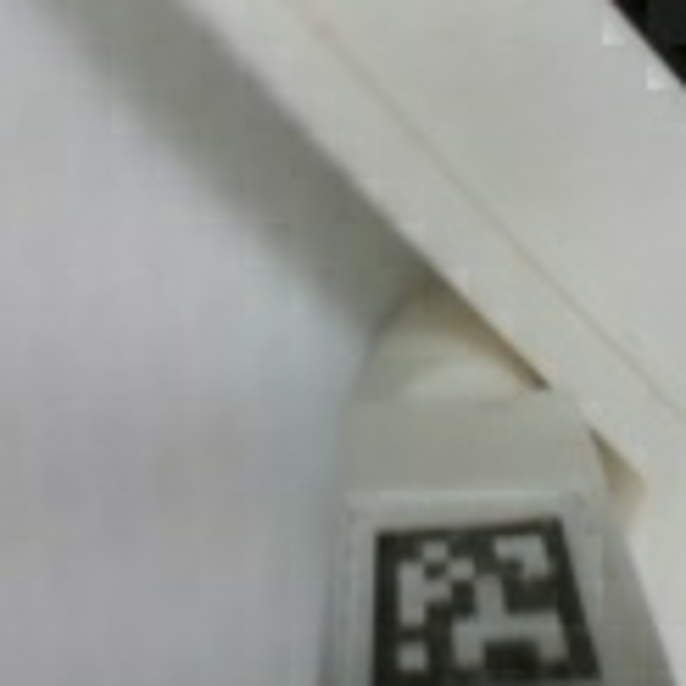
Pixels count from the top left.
Prompt: Estimate, in the real 3D scene, the distance from the point at (x=560, y=197) to the point at (x=69, y=197). [millimetres] Roughly is fine.
Response: 76 mm

Prompt: What is the distance between the camera and the point at (x=527, y=209)? [millimetres] Roughly is fine.
Response: 112 mm

Prompt: What's the distance to the point at (x=52, y=175) from the camera position? [millimetres] Roughly is fine.
Response: 142 mm

Prompt: please estimate depth for the point at (x=560, y=197)
[millimetres] Roughly is fine.
Response: 111 mm

Prompt: please estimate depth for the point at (x=309, y=549)
[millimetres] Roughly is fine.
Response: 148 mm

Prompt: whats closer to the camera the point at (x=69, y=197) or the point at (x=488, y=242)
Response: the point at (x=488, y=242)

